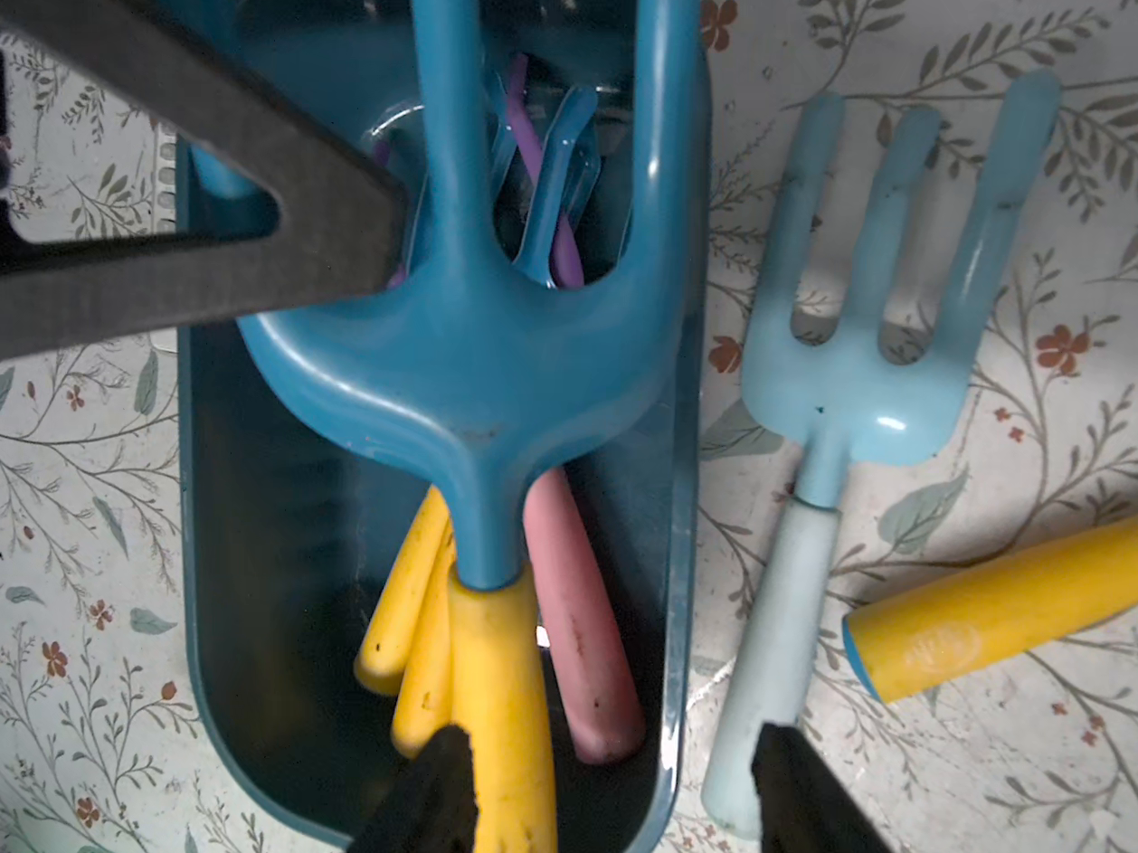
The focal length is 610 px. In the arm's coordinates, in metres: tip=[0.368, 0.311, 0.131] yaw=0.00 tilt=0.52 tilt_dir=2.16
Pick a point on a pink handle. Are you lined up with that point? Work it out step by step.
Pink handle: at (604, 714)
Where the gripper would land: (738, 555)
Gap right in the picture ≈ -0.040 m
Gap up in the picture ≈ -0.047 m
Picture right, in the arm's axes = (cos(yaw), sin(yaw)) = (cos(0.00), sin(0.00)) = (1.000, 0.000)
Picture up, in the arm's axes = (-sin(yaw), cos(yaw)) = (0.000, 1.000)
Move = gap right × picture right + gap up × picture up = -0.040 × (1.000, 0.000) + (-0.047) × (0.000, 1.000) = (-0.040, -0.047) m
Goal = tip + move = (0.368, 0.311) + (-0.040, -0.047) = (0.328, 0.264) m
Length of the move = √((-0.040)² + (-0.047)²) = 0.062 m
Lined up (within 0.02 m)? 0.062 ≥ 0.02, so no
